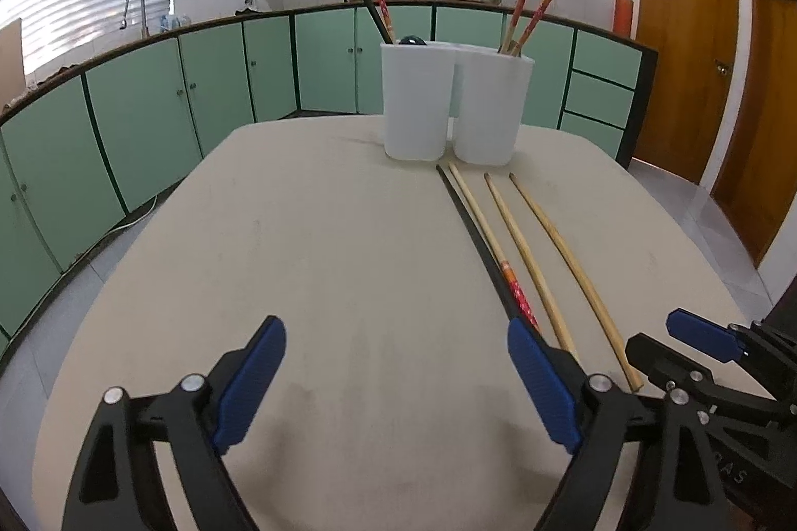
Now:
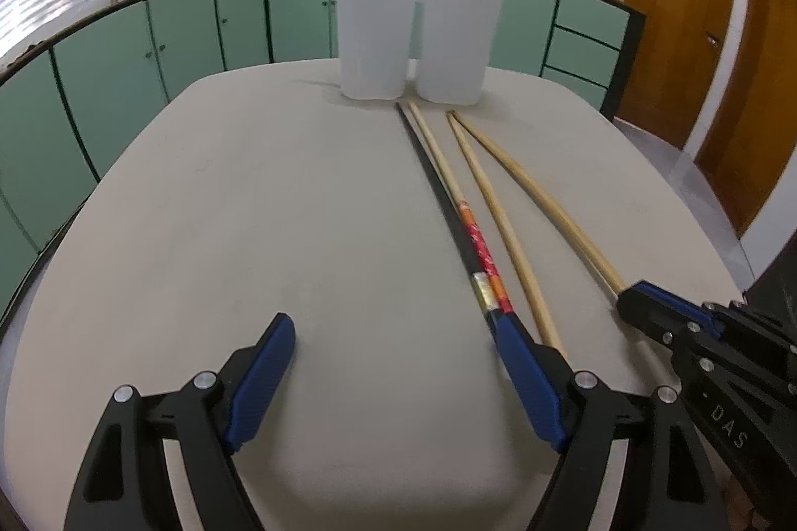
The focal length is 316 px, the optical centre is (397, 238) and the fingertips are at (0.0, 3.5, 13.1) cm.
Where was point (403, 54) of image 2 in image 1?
[443, 115]
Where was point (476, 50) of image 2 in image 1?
[510, 113]
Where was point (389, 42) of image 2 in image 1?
[430, 106]
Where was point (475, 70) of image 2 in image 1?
[509, 132]
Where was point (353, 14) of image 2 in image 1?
[397, 79]
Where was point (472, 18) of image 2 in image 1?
[506, 85]
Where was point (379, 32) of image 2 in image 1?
[425, 97]
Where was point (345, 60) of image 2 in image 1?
[389, 122]
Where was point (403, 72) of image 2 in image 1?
[443, 134]
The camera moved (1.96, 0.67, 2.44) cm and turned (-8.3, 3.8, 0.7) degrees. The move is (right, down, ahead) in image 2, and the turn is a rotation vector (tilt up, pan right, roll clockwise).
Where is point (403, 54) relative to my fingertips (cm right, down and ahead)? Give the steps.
In image 1: (443, 115)
Lens distortion: too large to triangulate
Estimated depth ≈ 24.9 cm
Right of the camera ≈ 0.5 cm
Down from the camera ≈ -16.5 cm
Offset = (right, down, depth) - fingertips = (0.5, -16.5, 24.9) - (0.0, 3.5, 13.1) = (0.5, -20.0, 11.8) cm
Between the fingers? no
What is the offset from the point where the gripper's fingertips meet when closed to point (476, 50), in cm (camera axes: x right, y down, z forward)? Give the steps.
In image 1: (510, 113)
Lens distortion: large, but it mostly cancels out here
Corrected for the turn = (510, 113) rotated by (8.3, -3.8, -0.7) degrees = (492, 59)
Parallax in x = 492 - 476 = 16 px
Pixels from centre = 492 - 397 = 95 px
Depth = (focal length * move right - pixels from centre * move ahead) / parallax = (316 * 1.96 - 95 * 2.44) / 16 = (619.36 - 231.8) / 16 = 387.56 / 16 = 24.2 cm
Right of the camera ≈ 7.2 cm
Down from the camera ≈ -17.1 cm
Offset = (right, down, depth) - fingertips = (7.2, -17.1, 24.2) - (0.0, 3.5, 13.1) = (7.2, -20.6, 11.1) cm
Between the fingers? no
